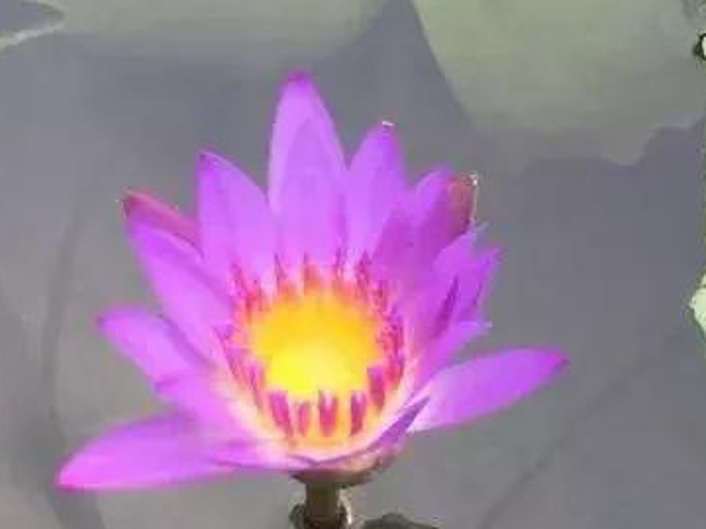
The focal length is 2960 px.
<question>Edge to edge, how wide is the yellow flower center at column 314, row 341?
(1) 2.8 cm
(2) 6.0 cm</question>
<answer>1</answer>
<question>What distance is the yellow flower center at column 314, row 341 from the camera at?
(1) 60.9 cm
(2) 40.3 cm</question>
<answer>1</answer>
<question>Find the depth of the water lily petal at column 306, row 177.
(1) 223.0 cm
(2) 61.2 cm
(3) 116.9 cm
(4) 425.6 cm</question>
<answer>2</answer>
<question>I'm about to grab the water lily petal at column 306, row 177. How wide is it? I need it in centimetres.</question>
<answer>1.5 cm</answer>
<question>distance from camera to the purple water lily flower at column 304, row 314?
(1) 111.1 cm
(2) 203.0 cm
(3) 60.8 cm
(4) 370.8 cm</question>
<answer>3</answer>
